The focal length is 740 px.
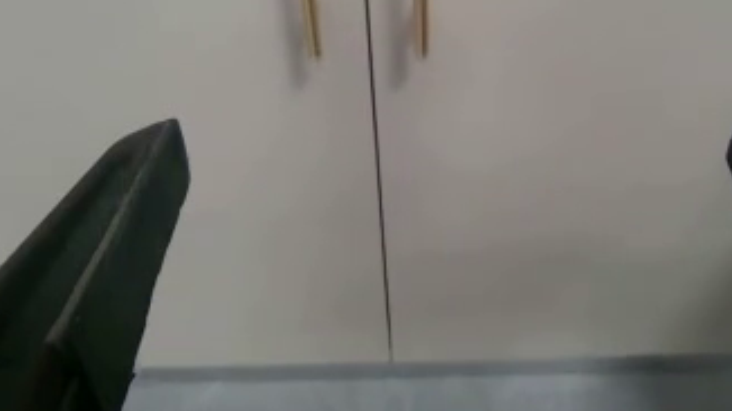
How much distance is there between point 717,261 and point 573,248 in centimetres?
15.7

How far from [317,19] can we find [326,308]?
381mm

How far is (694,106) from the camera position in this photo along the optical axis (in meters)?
0.605

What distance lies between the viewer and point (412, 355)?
885mm

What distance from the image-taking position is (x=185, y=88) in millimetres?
595

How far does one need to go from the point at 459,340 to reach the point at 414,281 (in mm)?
126

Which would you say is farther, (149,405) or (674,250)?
(149,405)

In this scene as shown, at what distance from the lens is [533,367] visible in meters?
0.970

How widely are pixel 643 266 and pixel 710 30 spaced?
0.936 ft

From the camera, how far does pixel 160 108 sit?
2.002ft

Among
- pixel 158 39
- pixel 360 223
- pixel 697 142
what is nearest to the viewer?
pixel 158 39

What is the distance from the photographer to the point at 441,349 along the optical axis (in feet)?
2.865

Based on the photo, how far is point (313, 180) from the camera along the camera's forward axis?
2.206 feet

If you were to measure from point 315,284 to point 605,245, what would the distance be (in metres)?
0.300

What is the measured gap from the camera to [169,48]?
1.865 ft

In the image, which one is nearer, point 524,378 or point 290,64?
point 290,64

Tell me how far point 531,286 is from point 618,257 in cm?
9.7

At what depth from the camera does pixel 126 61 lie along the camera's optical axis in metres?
0.577

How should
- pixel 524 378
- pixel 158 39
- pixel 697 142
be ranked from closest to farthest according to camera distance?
1. pixel 158 39
2. pixel 697 142
3. pixel 524 378

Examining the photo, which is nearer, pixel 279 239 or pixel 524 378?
pixel 279 239

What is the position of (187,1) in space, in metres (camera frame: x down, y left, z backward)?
(-0.149, 0.130, -0.539)

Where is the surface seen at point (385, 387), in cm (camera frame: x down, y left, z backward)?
(23.8, -2.5, -98.1)

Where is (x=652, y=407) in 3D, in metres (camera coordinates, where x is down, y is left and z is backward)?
(0.257, -0.365, -0.931)
